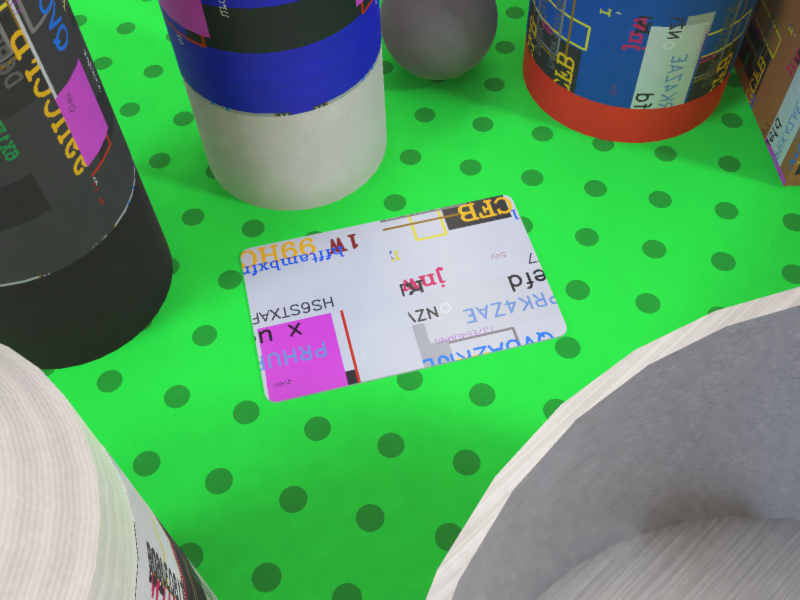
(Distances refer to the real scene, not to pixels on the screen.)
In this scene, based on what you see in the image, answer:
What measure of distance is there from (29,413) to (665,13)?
0.20 m

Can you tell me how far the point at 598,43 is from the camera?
253 millimetres

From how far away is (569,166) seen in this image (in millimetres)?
276

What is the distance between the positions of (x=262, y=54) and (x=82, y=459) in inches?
5.54

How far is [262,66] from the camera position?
221mm

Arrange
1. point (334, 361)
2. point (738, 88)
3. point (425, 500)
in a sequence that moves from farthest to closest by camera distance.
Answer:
point (738, 88), point (334, 361), point (425, 500)

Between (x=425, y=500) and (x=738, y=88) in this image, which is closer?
(x=425, y=500)

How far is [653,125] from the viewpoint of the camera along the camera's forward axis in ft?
0.90

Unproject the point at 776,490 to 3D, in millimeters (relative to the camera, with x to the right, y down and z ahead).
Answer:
(85, 43, 192)

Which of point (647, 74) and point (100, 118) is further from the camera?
point (647, 74)

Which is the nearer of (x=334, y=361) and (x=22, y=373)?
(x=22, y=373)

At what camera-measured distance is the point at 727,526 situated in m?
0.20

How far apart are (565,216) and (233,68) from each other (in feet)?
0.36

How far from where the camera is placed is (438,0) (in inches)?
10.57

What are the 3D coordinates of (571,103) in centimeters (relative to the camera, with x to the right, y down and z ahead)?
(5.6, -6.4, 27.7)

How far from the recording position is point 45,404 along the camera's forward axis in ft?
0.35

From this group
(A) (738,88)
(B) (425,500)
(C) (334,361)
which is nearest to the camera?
(B) (425,500)

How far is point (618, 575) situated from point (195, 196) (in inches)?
6.65

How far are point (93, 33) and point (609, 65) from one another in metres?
0.19

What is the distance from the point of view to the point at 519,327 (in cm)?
24.1

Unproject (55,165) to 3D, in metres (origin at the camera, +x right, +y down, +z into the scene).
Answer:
(-0.076, -0.030, 0.188)

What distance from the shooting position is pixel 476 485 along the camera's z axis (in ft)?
0.71

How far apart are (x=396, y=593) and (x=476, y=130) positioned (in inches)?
6.07
